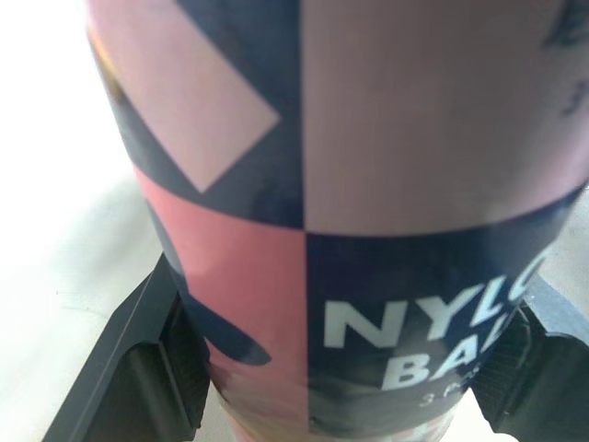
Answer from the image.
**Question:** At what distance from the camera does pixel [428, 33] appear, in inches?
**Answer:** The camera is 1.3 inches from pixel [428, 33].

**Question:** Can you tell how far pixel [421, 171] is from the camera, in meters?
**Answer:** I'd estimate 0.040 meters.

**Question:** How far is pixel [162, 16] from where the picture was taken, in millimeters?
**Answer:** The depth is 39 millimeters.

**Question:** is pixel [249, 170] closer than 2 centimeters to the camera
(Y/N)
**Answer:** N

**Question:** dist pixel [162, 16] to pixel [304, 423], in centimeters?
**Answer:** Straight line: 6.3 centimeters.

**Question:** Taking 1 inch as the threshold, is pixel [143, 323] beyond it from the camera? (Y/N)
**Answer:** Y

